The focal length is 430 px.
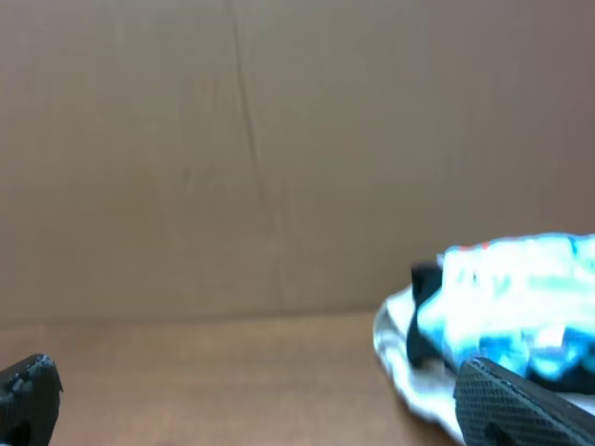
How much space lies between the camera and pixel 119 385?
54.1 cm

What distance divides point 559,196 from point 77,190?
663 mm

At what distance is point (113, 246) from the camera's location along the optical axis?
2.109ft

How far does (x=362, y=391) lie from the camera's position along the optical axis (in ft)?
1.593

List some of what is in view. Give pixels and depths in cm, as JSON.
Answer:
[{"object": "blurred T-shirt", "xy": [549, 315], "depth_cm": 35.9}, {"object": "brown wall", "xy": [233, 145], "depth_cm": 56.6}]

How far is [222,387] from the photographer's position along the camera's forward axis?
0.518 m

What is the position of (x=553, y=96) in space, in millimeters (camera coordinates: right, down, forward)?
(298, -149, 524)

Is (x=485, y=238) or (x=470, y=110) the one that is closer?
(x=470, y=110)

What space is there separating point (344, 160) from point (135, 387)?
0.405m

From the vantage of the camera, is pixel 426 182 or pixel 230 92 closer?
pixel 230 92

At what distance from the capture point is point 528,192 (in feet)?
1.876

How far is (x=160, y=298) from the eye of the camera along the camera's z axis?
0.674 m

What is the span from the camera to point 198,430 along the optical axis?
0.452 meters

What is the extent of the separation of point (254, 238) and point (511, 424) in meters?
0.549

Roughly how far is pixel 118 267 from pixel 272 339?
0.274 m

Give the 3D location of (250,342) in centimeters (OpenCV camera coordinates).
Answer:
(-6.8, 17.1, 60.6)

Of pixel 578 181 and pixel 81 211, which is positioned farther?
pixel 81 211

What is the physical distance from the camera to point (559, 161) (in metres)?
0.554
